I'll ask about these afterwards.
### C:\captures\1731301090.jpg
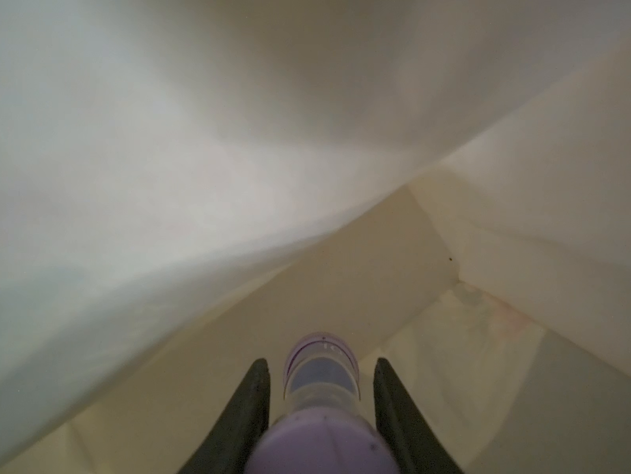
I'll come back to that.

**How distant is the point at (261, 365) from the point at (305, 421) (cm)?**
2.7 cm

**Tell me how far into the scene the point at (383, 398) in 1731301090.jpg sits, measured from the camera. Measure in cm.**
7.4 cm

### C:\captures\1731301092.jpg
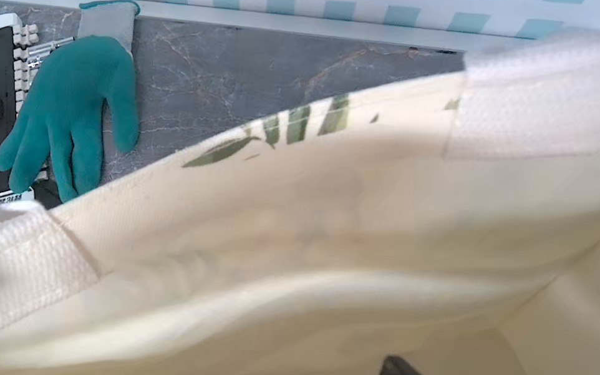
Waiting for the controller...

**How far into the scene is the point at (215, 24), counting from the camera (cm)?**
42.8 cm

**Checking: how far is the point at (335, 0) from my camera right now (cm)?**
44.2 cm

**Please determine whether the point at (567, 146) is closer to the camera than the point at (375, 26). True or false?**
true

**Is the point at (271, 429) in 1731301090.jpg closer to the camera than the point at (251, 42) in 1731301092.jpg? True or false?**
true

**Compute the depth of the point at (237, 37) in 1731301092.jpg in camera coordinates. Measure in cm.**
42.4 cm

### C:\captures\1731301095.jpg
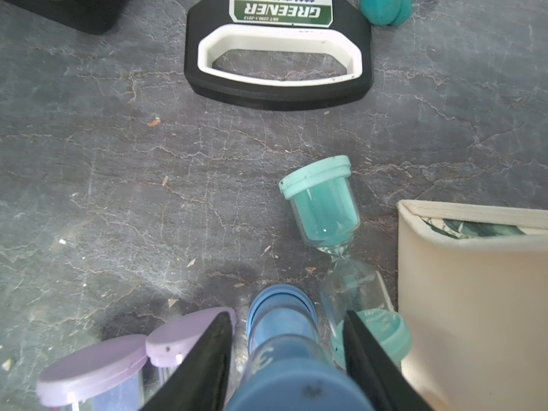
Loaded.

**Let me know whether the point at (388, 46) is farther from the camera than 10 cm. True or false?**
true

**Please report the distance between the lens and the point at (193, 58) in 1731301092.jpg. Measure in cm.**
41.1 cm

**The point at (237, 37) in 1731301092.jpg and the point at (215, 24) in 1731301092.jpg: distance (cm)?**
3.0 cm

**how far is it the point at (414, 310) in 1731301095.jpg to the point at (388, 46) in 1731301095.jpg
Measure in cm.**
18.1 cm

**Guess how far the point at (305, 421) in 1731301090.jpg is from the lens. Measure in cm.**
6.3 cm

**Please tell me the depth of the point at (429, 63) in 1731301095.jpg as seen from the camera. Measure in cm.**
17.2 cm

